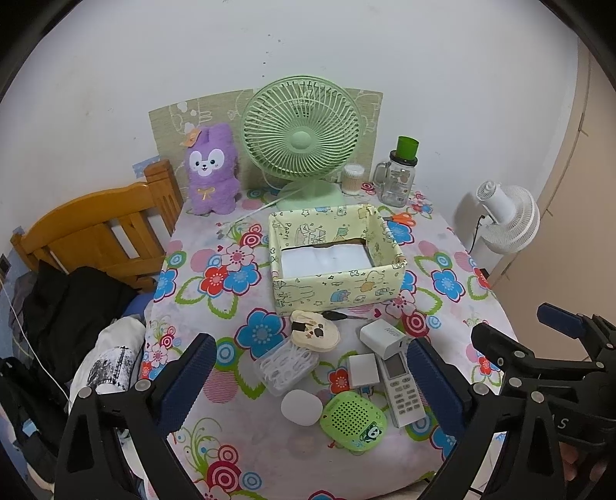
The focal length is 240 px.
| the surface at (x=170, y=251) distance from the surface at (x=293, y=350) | 362 millimeters. |
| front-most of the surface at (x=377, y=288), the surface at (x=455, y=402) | The surface at (x=455, y=402). |
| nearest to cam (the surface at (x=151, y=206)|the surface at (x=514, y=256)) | The surface at (x=151, y=206). |
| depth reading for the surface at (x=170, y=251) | 468 millimeters. |
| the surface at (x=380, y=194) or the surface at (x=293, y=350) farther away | The surface at (x=380, y=194). |
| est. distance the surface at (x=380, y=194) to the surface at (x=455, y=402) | 594 millimeters. |
